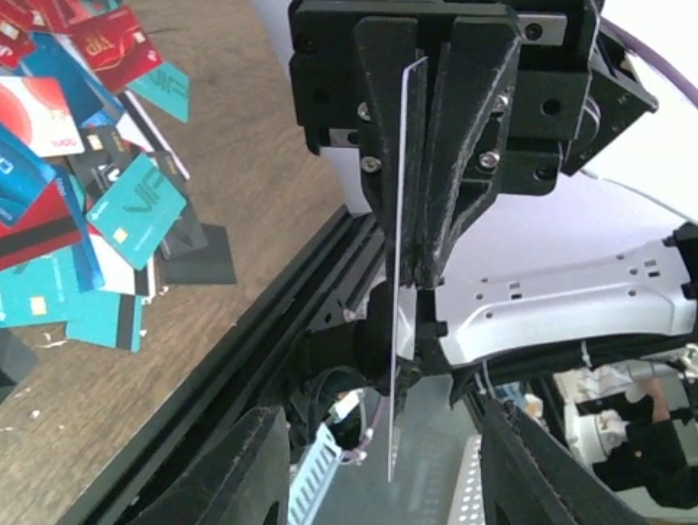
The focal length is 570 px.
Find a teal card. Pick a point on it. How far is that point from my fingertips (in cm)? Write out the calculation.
Where the fingertips would meet: at (385, 438), depth ~ 9.5 cm
Teal card: at (136, 212), depth ~ 41.9 cm
Ahead = object depth - fingertip depth = 41.9 - 9.5 = 32.4 cm
Right of the fingertips ~ -18.3 cm
Down from the fingertips ~ -4.9 cm
Straight-line distance = sqrt(ahead**2 + right**2 + down**2) = sqrt(32.4**2 + (-18.3)**2 + (-4.9)**2) = 37.5 cm
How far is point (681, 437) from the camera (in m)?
0.808
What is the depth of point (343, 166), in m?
0.792
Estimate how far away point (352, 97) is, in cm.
19.9
